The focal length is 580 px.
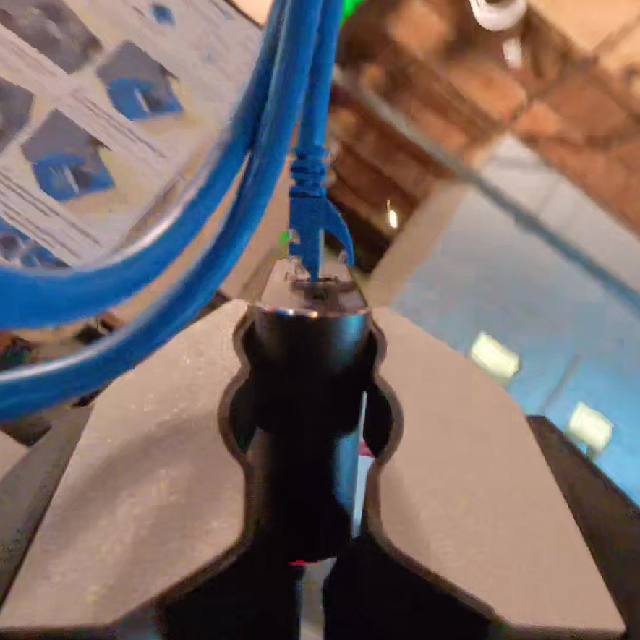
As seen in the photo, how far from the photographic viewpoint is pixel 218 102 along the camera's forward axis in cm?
67.2

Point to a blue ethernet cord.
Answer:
[313,74]

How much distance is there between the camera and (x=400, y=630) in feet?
0.234

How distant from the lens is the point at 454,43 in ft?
14.052

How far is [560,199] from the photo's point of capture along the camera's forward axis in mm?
5027

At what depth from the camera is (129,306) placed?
782 millimetres

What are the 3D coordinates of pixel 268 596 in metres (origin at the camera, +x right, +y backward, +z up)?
(-0.009, -0.102, -0.050)

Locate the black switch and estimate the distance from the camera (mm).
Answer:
[306,405], 110 mm

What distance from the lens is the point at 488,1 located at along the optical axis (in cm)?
335.0

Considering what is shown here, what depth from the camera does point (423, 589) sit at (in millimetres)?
67

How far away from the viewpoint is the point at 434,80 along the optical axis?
497.2 cm

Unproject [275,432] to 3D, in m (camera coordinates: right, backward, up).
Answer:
(-0.009, -0.113, -0.023)
